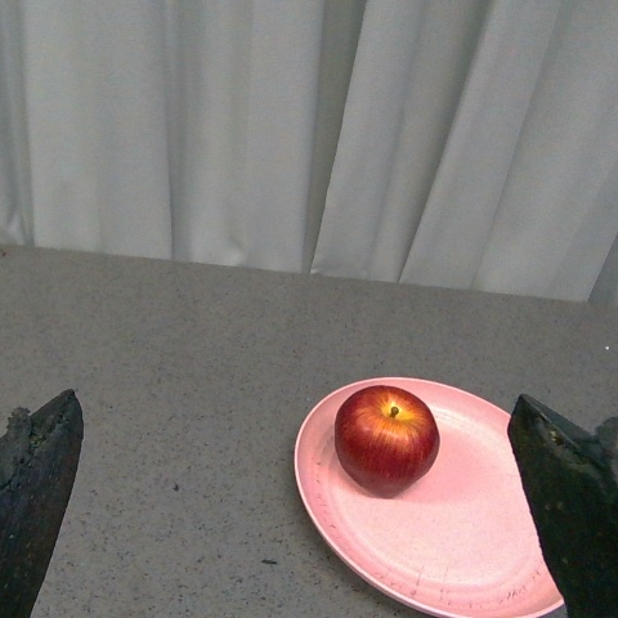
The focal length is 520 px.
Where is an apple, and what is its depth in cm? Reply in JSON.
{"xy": [386, 431], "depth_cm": 38.1}
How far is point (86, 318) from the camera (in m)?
0.618
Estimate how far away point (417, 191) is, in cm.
65.4
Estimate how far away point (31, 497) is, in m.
0.079
